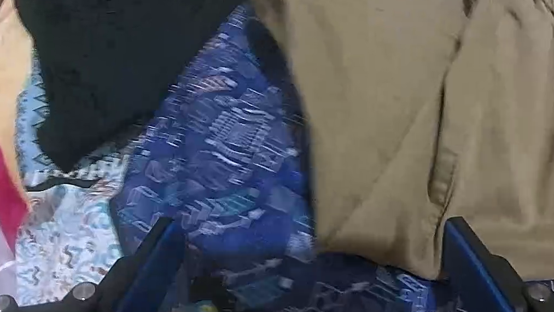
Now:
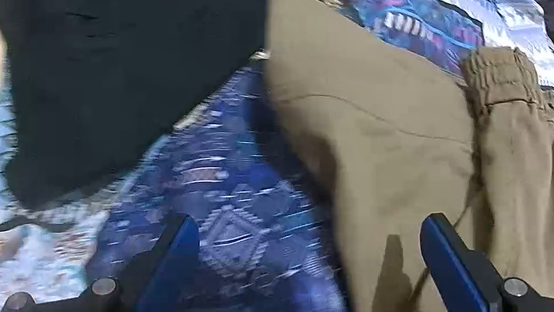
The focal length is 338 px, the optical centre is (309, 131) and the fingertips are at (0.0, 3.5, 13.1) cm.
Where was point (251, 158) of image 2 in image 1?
[256, 66]
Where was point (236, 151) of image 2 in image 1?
[243, 62]
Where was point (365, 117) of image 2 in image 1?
[342, 9]
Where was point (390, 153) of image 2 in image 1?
[370, 40]
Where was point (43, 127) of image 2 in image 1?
[70, 95]
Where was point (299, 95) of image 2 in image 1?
out of view
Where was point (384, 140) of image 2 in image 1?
[363, 28]
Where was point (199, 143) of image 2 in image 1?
[211, 60]
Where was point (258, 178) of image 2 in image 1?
[262, 80]
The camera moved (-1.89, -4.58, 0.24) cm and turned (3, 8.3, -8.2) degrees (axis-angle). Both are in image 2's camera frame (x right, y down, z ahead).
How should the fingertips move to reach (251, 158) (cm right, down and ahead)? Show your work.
In image 1: (256, 66)
Lens distortion: small
Corrected for the turn = (256, 66) rotated by (-3, -8.3, 8.2) degrees = (214, 72)
Parallax in y = 72 − 158 = -86 px
Pixels from centre = 72 − 131 = -59 px
Depth = (focal length × move down − pixels from centre × move ahead) / parallax = (338 × (-4.58) − (-59) × 0.24) / (-86) = (-1548.04 − (-14.16)) / (-86) = -1533.88 / (-86) = 17.8 cm
Right of the camera = (x − centre x) × depth / focal length = (251 − 309) × 17.8 / 338 = -3.1 cm
Down from the camera = (y − centre y) × depth / focal length = (158 − 131) × 17.8 / 338 = 1.4 cm
From the fingertips = (right, down, depth) − fingertips = (-3.1, 1.4, 17.8) − (0.0, 3.5, 13.1) = (-3.1, -2.1, 4.7) cm
If I closed now, would that point be between the fingertips? no
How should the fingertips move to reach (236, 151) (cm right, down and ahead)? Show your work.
In image 1: (243, 62)
Lens distortion: small
Corrected for the turn = (243, 62) rotated by (-3, -8.3, 8.2) degrees = (201, 66)
Parallax in y = 66 − 151 = -85 px
Pixels from centre = 66 − 131 = -65 px
Depth = (focal length × move down − pixels from centre × move ahead) / parallax = (338 × (-4.58) − (-65) × 0.24) / (-85) = (-1548.04 − (-15.6)) / (-85) = -1532.44 / (-85) = 18.0 cm
Right of the camera = (x − centre x) × depth / focal length = (236 − 309) × 18.0 / 338 = -3.9 cm
Down from the camera = (y − centre y) × depth / focal length = (151 − 131) × 18.0 / 338 = 1.1 cm
From the fingertips = (right, down, depth) − fingertips = (-3.9, 1.1, 18.0) − (0.0, 3.5, 13.1) = (-3.9, -2.4, 4.9) cm
If I closed now, would that point be between the fingertips? no
